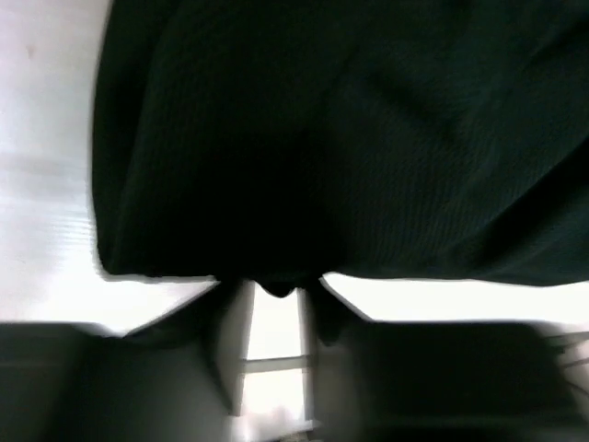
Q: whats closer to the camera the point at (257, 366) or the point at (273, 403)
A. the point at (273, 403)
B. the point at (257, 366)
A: B
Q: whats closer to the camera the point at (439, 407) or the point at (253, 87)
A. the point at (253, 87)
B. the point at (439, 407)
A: B
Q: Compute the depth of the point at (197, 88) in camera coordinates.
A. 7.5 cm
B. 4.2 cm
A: A
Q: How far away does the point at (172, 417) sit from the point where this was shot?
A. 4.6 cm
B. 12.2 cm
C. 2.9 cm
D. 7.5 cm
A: D
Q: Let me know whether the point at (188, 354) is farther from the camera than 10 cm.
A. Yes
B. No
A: B
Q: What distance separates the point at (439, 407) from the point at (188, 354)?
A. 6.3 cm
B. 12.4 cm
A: A
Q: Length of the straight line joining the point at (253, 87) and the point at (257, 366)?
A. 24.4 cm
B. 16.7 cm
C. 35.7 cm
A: A
